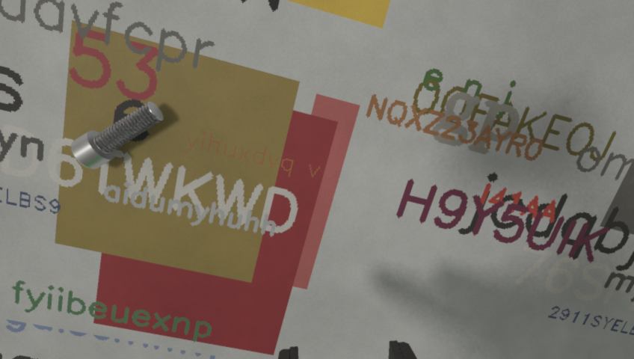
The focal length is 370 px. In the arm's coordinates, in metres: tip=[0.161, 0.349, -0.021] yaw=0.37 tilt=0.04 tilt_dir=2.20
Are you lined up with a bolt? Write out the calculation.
Bolt: pixel (115, 136)
Spot straight below the gripper: (325, 245)
Error right in the image ≈ -0.077 m
Error up in the image ≈ 0.051 m
Image right, in the arm's axes = (cos(yaw), sin(yaw)) = (cos(0.37), sin(0.37)) = (0.932, 0.362)
Image up, in the arm's axes = (-sin(yaw), cos(yaw)) = (-0.362, 0.932)
Move = error right × image right + error up × image up = -0.077 × (0.932, 0.362) + 0.051 × (-0.362, 0.932) = (-0.090, 0.020) m
New position = tip + move = (0.161, 0.349) + (-0.090, 0.020) = (0.071, 0.369) m
Length of the move = √((-0.090)² + 0.020²) = 0.092 m
Lined up (within 0.02 m)? 0.092 ≥ 0.02, so no
